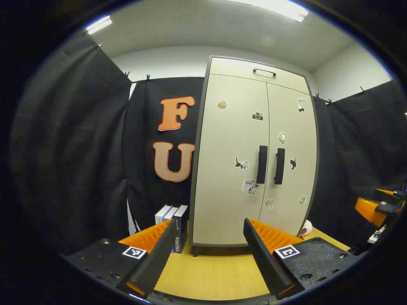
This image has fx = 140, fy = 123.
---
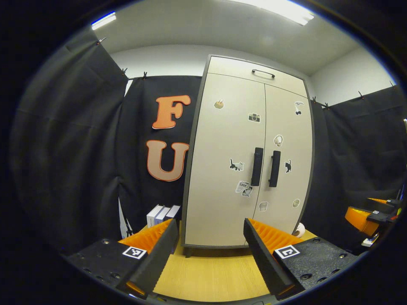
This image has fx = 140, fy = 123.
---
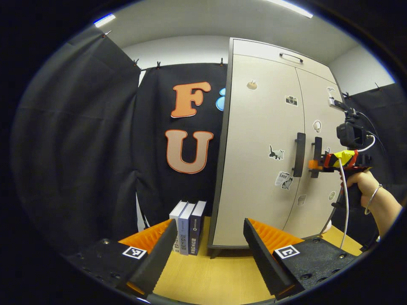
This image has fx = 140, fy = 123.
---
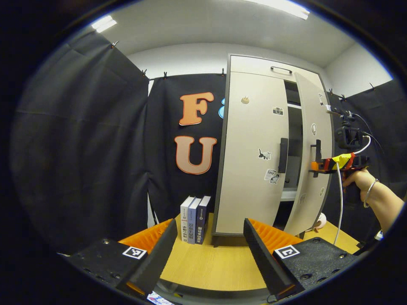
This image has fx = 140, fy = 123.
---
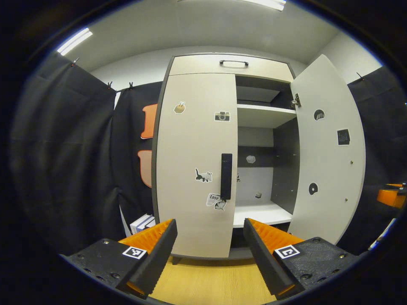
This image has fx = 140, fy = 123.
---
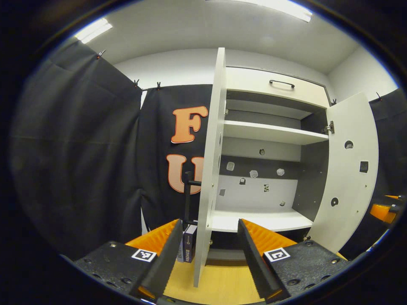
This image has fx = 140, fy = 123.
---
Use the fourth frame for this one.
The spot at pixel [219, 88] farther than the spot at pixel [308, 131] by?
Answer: That's about 27 inches.
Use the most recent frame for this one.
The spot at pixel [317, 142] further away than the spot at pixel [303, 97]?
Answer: yep
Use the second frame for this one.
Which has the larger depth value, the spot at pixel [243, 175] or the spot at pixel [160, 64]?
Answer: The spot at pixel [160, 64] sits farther back.
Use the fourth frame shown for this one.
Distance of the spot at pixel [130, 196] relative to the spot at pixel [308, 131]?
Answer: It's about 46 inches.
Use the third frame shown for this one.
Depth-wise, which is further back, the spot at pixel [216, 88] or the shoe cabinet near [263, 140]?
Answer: The spot at pixel [216, 88], I'd say.
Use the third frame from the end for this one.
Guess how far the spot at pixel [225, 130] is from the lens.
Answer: It's roughly 20 inches from the lens.
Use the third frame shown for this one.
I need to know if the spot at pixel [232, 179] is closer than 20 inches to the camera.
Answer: yep
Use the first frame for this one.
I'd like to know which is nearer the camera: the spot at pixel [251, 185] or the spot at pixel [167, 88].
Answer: The nearer one is the spot at pixel [251, 185].
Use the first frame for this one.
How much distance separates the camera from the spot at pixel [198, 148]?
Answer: It's about 19 inches away.
